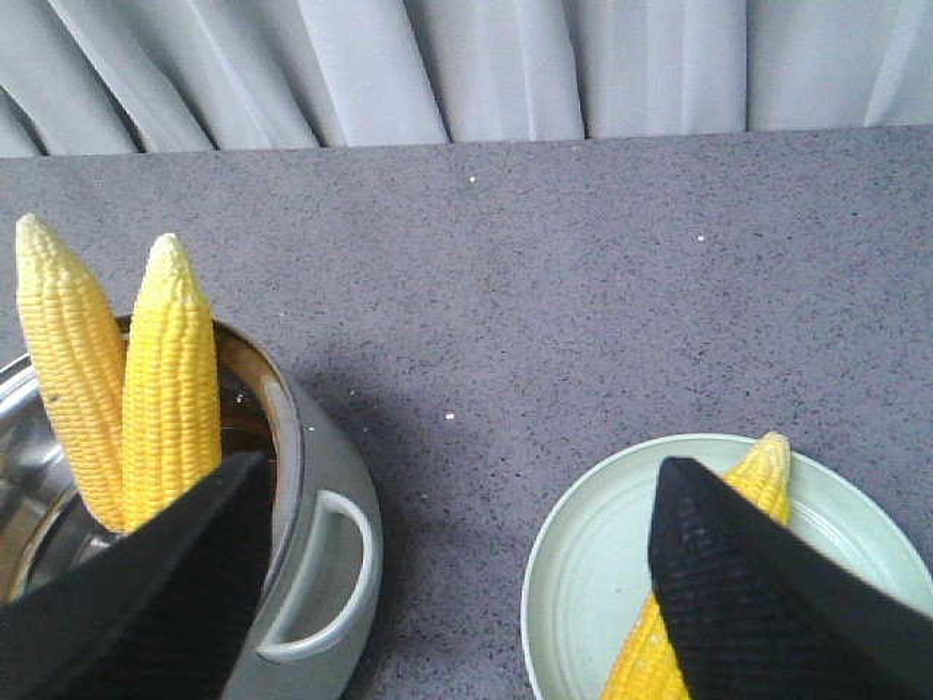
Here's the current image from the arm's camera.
Input: After a vertical cut through the gripper's center, which piece, left or right, should I keep to get rid of the corn?
Output: right
Input: When the gripper slides sideways to push the corn, which side of the gripper leads, right or left, from the camera's view?
Output: left
